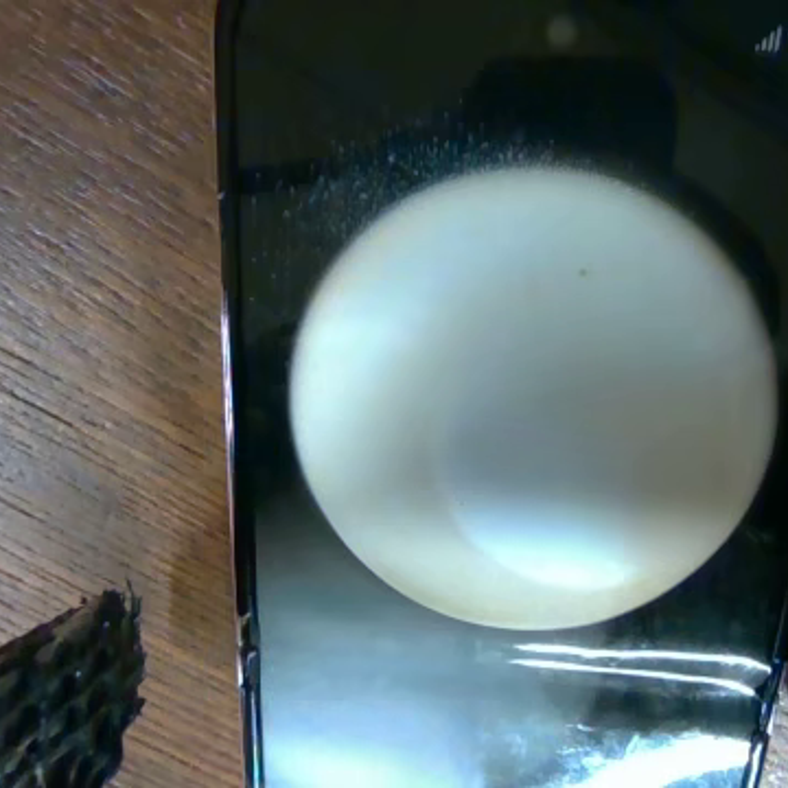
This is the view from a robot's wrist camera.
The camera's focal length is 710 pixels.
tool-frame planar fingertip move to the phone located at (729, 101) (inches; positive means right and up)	[1.1, 2.6]
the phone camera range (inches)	3.1
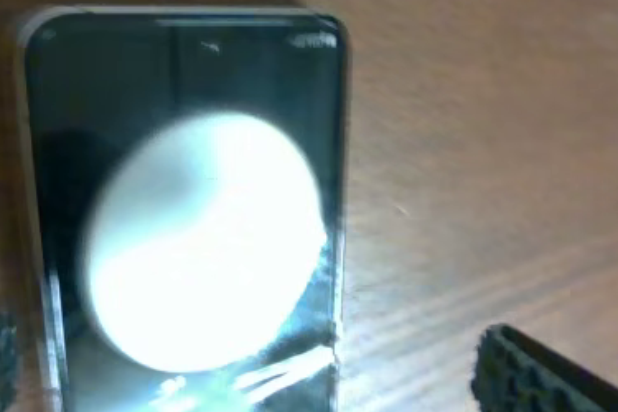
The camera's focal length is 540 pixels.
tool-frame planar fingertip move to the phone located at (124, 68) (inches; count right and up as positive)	[-0.8, 1.8]
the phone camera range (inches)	3.6
